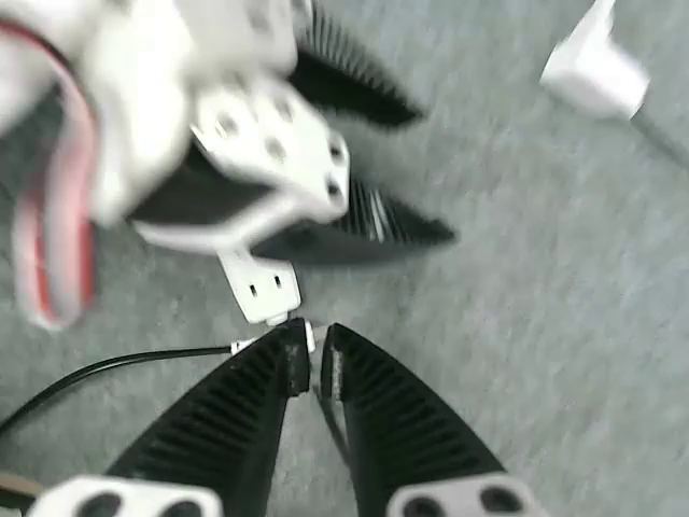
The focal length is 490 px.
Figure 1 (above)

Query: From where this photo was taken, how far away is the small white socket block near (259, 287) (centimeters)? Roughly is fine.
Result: 24 cm.
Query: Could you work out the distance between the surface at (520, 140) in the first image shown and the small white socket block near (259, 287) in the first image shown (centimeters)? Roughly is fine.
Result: 17 cm.
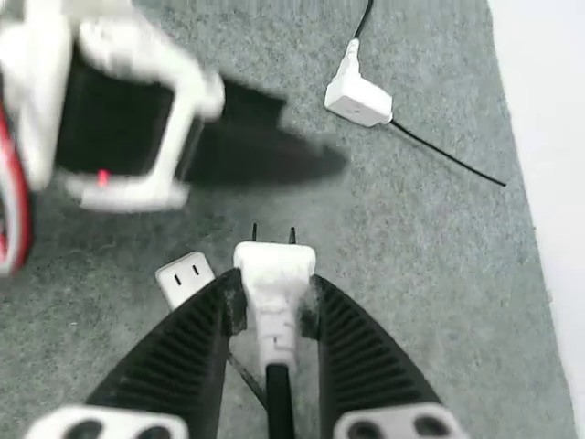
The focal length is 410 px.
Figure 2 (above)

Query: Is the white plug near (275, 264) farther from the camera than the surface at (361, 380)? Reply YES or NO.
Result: YES.
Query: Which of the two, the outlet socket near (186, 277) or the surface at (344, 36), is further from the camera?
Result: The surface at (344, 36).
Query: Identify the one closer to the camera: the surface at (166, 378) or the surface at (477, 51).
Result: The surface at (166, 378).
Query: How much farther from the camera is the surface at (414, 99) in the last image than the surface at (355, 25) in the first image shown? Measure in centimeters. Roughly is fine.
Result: 14 cm.
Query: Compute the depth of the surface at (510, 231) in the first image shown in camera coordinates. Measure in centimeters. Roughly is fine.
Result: 29 cm.
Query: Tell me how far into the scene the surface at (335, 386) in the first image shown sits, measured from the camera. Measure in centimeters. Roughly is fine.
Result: 12 cm.
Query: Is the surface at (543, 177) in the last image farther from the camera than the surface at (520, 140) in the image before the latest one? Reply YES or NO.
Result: YES.
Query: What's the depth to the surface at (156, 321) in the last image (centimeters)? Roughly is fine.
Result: 26 cm.
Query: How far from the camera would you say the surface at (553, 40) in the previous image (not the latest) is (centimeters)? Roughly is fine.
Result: 28 cm.
